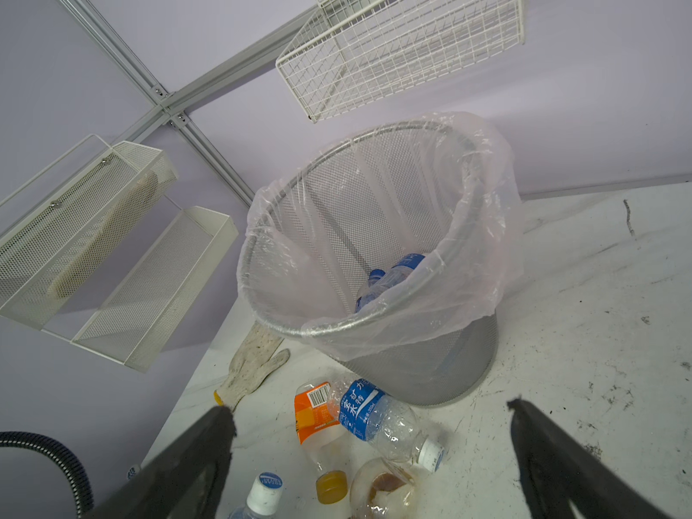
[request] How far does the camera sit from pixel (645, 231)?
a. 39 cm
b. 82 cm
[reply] a
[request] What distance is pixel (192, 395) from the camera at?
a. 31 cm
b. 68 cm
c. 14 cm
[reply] b
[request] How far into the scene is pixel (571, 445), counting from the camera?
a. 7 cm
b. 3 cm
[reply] a
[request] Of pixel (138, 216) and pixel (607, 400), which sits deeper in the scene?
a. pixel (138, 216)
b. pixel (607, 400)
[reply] a
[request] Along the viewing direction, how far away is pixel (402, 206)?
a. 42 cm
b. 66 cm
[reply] a
